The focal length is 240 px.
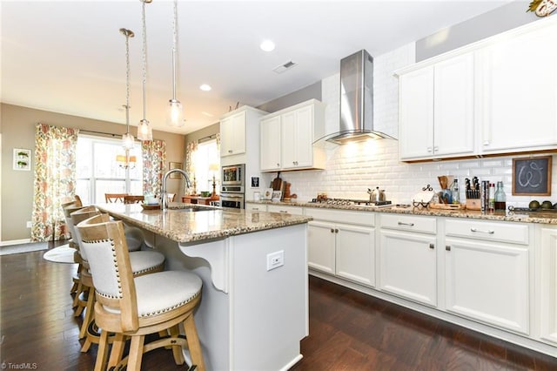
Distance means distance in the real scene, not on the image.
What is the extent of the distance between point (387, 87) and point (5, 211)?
708cm

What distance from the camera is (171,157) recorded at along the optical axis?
7.06 m

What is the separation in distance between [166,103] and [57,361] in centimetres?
418

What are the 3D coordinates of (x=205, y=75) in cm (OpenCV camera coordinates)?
(-106, -161, 357)

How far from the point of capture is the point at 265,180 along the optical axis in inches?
176

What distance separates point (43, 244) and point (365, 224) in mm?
5974

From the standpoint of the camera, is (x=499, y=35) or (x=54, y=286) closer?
(x=499, y=35)

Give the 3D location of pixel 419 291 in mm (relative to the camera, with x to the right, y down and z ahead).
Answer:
(1283, 960, 2215)

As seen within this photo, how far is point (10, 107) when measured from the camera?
15.7ft

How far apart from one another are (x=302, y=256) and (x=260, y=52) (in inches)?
99.1

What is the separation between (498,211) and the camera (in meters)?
2.08

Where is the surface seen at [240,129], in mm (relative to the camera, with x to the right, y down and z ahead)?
(-663, -984, 4277)

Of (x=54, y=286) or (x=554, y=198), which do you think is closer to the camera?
(x=554, y=198)

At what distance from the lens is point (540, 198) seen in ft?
6.75

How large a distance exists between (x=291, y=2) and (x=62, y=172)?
5805 millimetres

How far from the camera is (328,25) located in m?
2.49

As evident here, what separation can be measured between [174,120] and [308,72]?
2216mm

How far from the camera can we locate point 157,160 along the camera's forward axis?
6.63 m

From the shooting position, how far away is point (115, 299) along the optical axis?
1.09 m

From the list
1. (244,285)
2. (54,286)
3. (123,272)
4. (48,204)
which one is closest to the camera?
(123,272)

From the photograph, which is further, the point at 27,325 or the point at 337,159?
the point at 337,159

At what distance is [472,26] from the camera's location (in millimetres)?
2391

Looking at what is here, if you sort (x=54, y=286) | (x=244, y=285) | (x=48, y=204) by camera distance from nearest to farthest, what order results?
(x=244, y=285) → (x=54, y=286) → (x=48, y=204)
